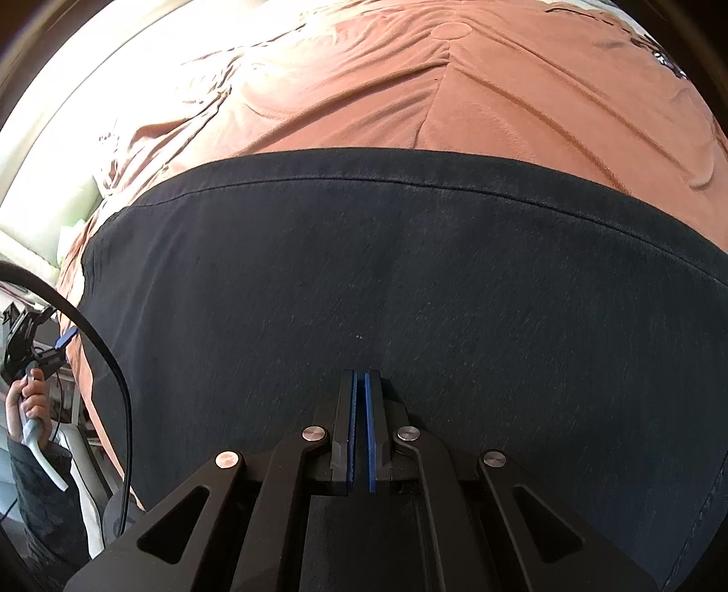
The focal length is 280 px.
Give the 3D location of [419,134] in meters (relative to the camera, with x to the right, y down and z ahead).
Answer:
(0.054, -0.160, 0.225)

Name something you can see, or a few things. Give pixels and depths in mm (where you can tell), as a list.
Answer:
- pants (410,273): 127 mm
- black cable (114,364)
- blanket (455,91)

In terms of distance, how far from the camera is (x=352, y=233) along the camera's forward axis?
0.466 ft

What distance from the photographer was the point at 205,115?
359mm

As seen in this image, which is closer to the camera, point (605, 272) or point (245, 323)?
point (605, 272)

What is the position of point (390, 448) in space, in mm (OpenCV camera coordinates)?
(8, 41, 77)

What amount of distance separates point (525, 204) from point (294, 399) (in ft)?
0.473

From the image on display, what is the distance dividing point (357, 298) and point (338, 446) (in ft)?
0.236

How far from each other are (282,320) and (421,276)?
72mm

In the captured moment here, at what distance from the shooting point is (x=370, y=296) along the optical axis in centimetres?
13.0

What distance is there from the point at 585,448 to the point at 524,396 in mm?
38

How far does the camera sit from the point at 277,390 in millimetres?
132

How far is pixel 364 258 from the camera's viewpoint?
5.36 inches

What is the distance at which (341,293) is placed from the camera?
0.443 feet

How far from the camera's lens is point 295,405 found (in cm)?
12.5

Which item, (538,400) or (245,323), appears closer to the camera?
(538,400)

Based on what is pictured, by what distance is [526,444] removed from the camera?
0.300 feet

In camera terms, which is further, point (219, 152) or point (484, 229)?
point (219, 152)
